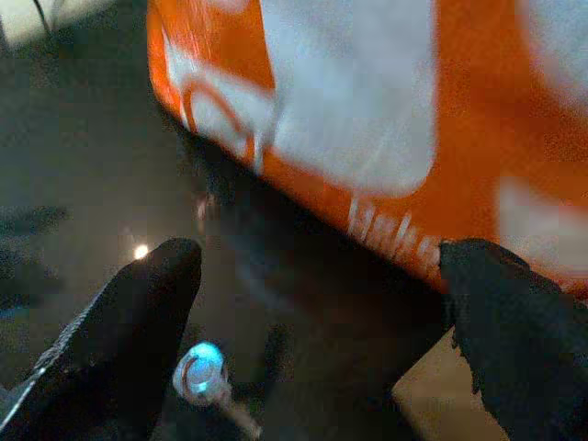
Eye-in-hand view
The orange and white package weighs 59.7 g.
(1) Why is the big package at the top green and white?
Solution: It isn't green; the package is orange and white.
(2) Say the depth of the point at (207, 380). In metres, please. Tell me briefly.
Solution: It's roughly 0.198 m from the lens.
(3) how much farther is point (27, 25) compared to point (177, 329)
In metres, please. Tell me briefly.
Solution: Around 0.181 m deeper.
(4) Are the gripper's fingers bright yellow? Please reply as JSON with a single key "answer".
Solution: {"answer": "no"}
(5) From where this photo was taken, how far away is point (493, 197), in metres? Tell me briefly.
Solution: Looks like 0.136 m.
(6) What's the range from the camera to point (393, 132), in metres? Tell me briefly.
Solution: That's 0.144 m.
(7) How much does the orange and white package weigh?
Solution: 59.7 g
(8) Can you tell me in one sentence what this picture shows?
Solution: A blurry close-up shows two dark gripper fingers over a dark, shiny surface, with an orange and white printed package above, a small object with a glowing blue-white round end below, and a tan item at the lower right.
